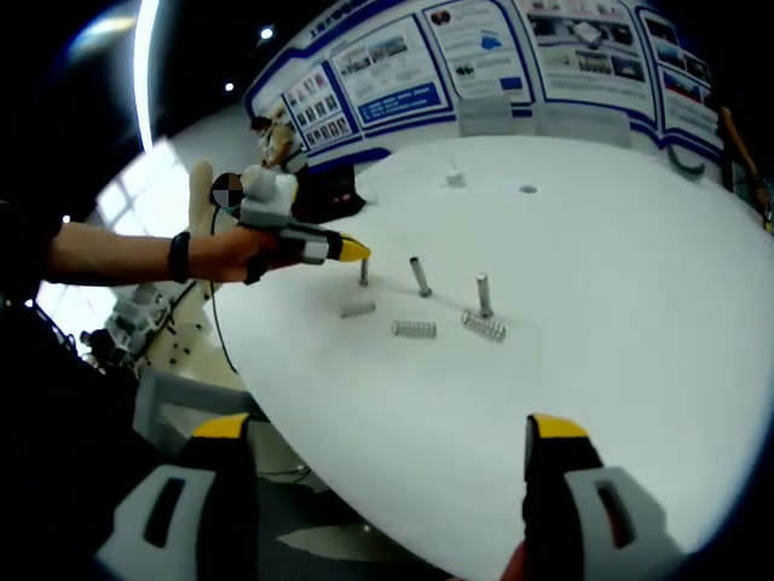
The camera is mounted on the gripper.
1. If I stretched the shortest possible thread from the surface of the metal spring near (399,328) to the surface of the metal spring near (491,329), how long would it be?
0.030 metres
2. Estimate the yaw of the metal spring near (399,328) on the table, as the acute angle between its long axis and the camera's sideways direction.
17°
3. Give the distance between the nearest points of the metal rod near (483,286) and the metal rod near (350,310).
0.140 metres
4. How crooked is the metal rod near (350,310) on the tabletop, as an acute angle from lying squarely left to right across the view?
2°
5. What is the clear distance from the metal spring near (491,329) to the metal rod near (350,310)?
0.123 metres
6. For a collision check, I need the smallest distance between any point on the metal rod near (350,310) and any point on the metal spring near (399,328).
0.052 metres
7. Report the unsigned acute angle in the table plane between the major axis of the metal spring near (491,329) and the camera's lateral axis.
48°
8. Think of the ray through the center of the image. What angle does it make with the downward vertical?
51°
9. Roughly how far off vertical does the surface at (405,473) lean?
90°
